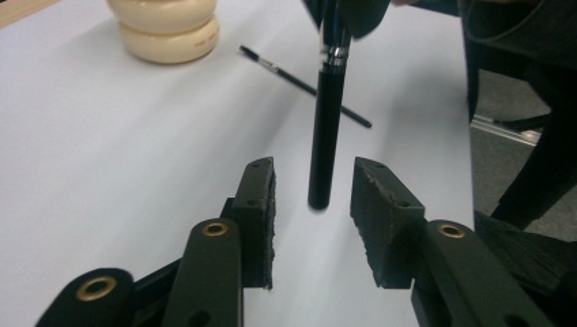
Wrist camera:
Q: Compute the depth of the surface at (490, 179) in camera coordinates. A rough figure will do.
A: 0.90 m
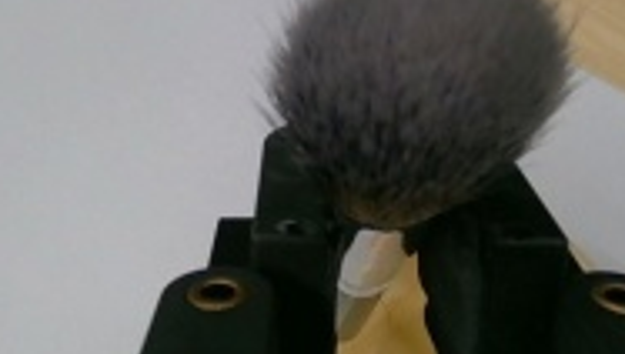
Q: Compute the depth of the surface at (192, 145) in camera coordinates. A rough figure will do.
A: 0.38 m
